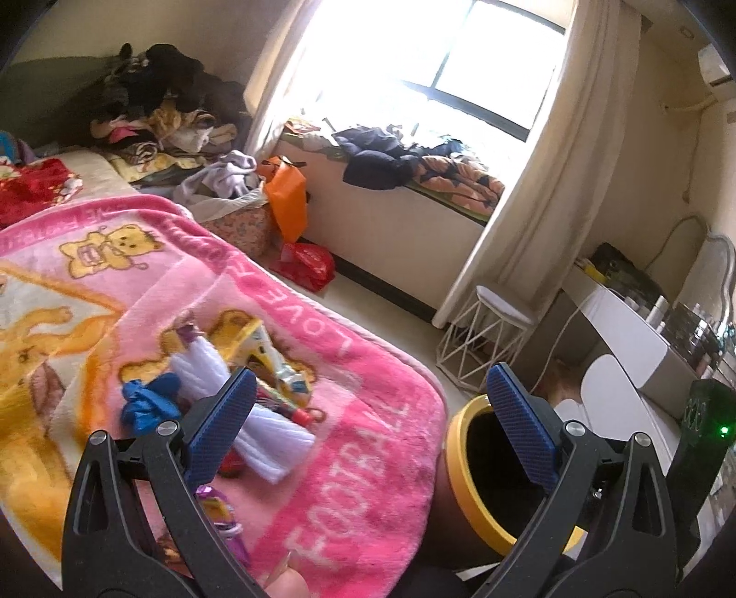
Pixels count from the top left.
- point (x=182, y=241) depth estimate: 0.454m
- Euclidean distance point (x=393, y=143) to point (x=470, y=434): 1.498m
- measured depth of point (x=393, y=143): 1.437m
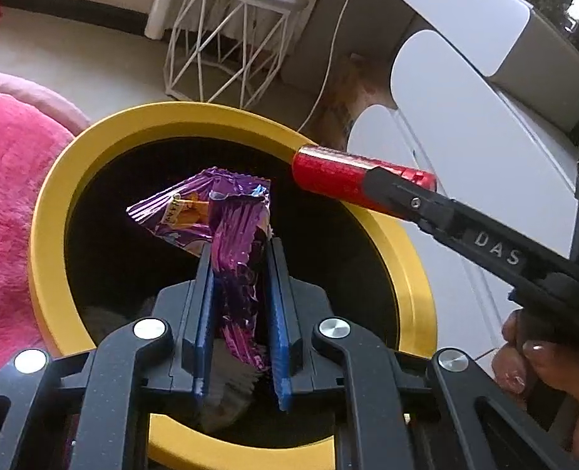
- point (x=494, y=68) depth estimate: 0.499m
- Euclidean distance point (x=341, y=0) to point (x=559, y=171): 1.103m
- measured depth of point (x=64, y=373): 0.071m
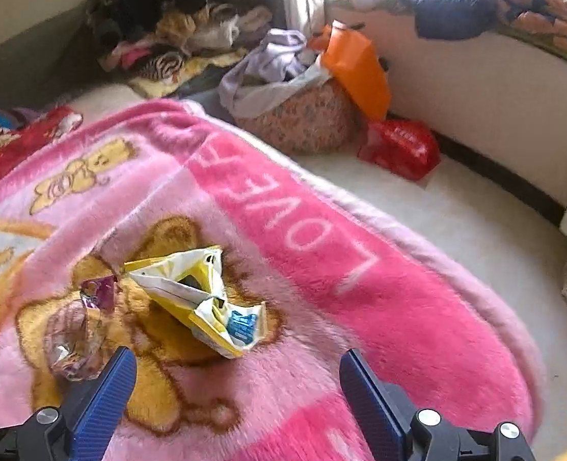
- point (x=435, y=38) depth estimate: 1.019m
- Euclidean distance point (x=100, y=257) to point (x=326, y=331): 0.211m
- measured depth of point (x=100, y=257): 0.254m
